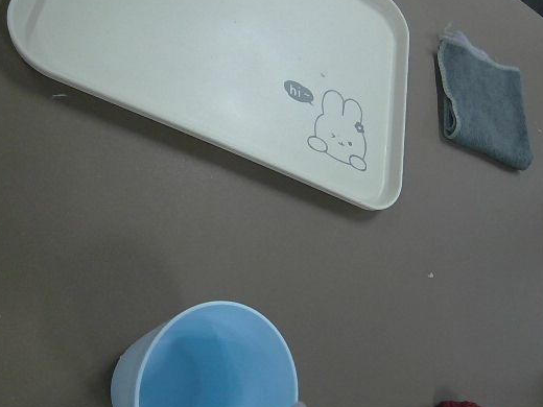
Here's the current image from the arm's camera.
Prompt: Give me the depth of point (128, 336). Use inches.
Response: 10.7 inches

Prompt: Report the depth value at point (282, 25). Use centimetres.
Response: 39.9 centimetres

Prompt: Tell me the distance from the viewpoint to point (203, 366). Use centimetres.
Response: 27.5 centimetres

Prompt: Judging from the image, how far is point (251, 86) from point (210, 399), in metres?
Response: 0.220 metres

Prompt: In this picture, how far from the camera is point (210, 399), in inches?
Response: 10.7 inches

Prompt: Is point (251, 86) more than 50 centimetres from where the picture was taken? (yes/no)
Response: No

